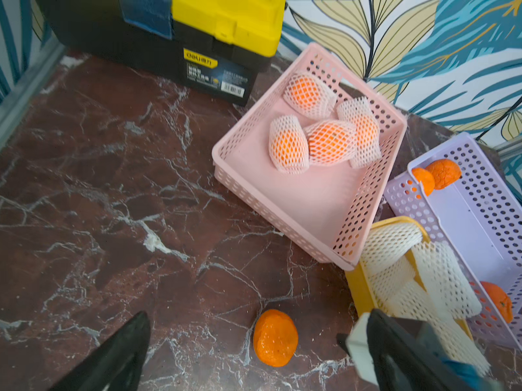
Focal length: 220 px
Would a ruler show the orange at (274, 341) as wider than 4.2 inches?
No.
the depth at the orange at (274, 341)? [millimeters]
It's roughly 289 millimeters from the lens.
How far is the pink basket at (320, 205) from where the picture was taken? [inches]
16.6 inches from the camera.
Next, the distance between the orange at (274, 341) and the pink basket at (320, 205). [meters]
My estimate is 0.231 meters.
